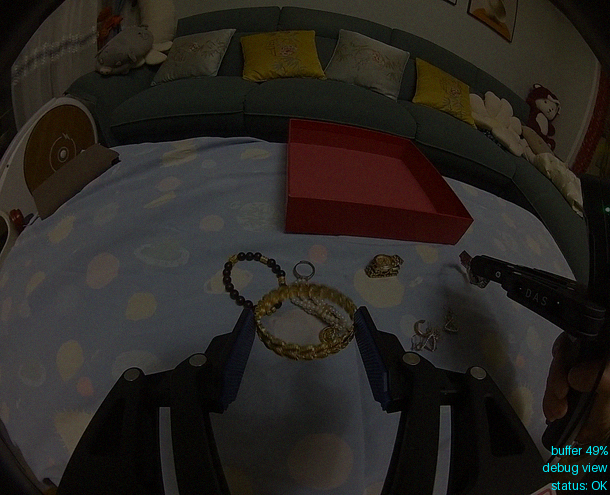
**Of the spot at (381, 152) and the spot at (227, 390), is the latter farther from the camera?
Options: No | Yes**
No

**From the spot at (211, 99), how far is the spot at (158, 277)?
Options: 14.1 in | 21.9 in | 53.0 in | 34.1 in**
34.1 in

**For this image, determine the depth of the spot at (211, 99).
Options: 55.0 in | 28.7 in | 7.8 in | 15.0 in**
28.7 in

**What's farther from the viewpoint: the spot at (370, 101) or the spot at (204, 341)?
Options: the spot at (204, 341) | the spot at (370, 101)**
the spot at (370, 101)

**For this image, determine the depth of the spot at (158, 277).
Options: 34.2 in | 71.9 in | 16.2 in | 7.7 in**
7.7 in

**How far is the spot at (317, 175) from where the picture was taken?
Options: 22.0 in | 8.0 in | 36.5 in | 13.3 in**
13.3 in

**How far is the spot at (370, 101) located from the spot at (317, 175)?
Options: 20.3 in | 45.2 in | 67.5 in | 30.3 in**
30.3 in

